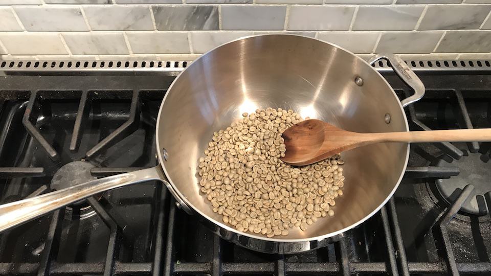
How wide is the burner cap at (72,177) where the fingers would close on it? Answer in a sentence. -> To grasp the burner cap at (72,177), the gripper must open about 0.065 meters.
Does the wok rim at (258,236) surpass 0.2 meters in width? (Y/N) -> Y.
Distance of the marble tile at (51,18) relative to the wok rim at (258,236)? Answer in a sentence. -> Measured point to point, the wok rim at (258,236) and the marble tile at (51,18) are 0.477 meters apart.
